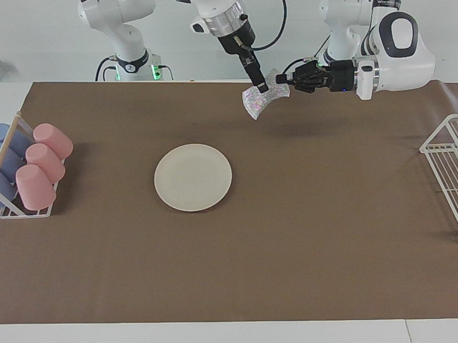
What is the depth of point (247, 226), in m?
0.92
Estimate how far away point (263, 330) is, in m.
0.77
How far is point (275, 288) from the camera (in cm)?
83.2
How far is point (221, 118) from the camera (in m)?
1.15
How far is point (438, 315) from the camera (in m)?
0.80
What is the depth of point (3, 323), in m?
0.77
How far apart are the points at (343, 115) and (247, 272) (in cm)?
62.8
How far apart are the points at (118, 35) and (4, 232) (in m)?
0.70
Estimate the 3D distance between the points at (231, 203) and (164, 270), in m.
0.25
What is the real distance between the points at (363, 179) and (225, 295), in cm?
52.7
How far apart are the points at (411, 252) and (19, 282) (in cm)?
100.2
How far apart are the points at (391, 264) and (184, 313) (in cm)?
53.6
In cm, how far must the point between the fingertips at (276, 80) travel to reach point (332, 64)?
13.4
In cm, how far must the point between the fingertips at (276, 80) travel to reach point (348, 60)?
17.3
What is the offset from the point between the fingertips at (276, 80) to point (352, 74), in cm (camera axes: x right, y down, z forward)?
17.5, -0.6, -3.5
